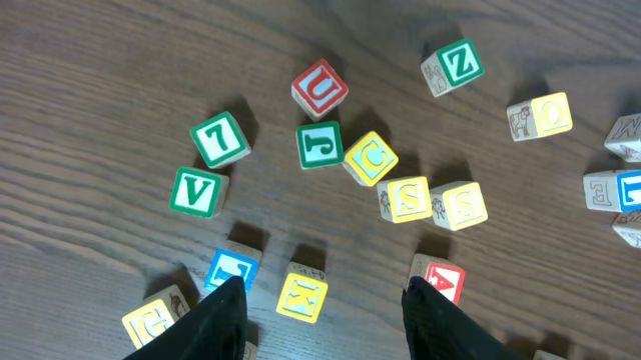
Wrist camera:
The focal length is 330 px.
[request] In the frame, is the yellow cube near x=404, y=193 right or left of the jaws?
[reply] Right.
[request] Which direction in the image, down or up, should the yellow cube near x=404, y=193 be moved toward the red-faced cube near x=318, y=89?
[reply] Up.
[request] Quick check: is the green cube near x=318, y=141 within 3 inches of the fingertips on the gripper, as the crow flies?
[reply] No.
